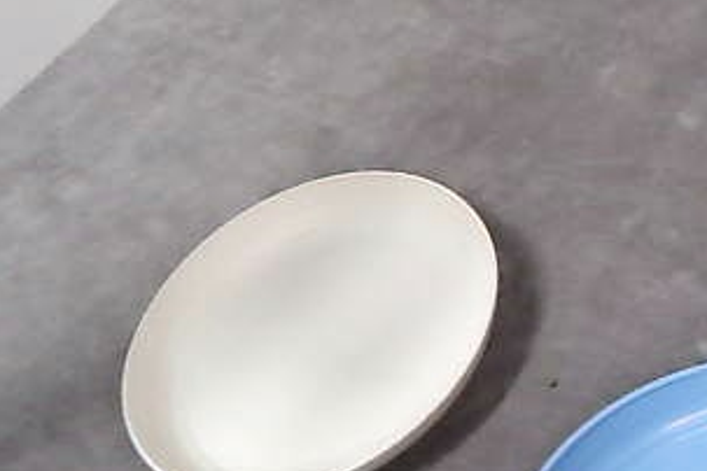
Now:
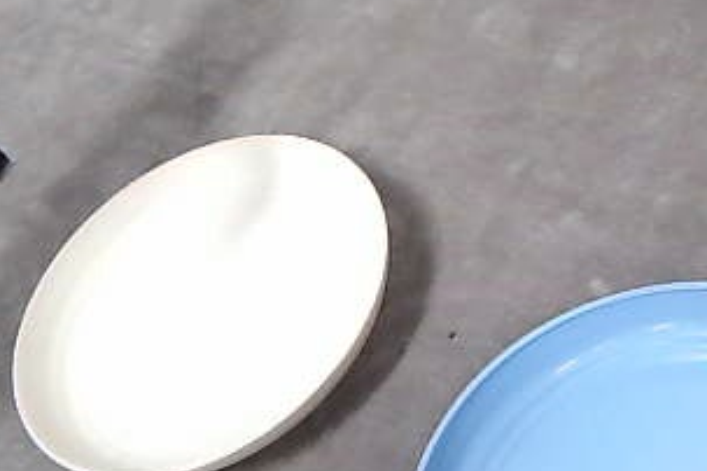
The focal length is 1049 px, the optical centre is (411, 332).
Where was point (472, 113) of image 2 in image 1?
[589, 164]
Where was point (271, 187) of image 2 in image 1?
[386, 225]
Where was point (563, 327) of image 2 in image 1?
[670, 387]
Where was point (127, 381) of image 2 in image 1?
[229, 400]
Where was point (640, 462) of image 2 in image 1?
out of view
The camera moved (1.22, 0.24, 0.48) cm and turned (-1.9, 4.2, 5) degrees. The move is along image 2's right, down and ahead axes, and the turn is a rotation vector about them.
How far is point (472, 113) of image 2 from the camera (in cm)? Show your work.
Match in image 1: (589, 164)
Lens distortion: small
Without the rotation = (589, 164) rotated by (1.9, -4.2, -5) degrees = (495, 118)
Disparity in x = 495 - 472 = 23 px
Pixels from centre = 495 - 411 = 84 px
Depth = (focal length · move right - pixels from centre · move ahead) / disparity = (1049 · 1.22 - 84 · 0.48) / 23 = (1279.78 - 40.32) / 23 = 1239.46 / 23 = 53.9 cm
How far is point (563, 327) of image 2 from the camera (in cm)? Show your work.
Match in image 1: (670, 387)
Lens distortion: small
Without the rotation = (670, 387) rotated by (1.9, -4.2, -5) degrees = (592, 333)
Disparity in x = 592 - 563 = 29 px
Pixels from centre = 592 - 411 = 181 px
Depth = (focal length · move right - pixels from centre · move ahead) / disparity = (1049 · 1.22 - 181 · 0.48) / 29 = (1279.78 - 86.88) / 29 = 1192.9 / 29 = 41.1 cm
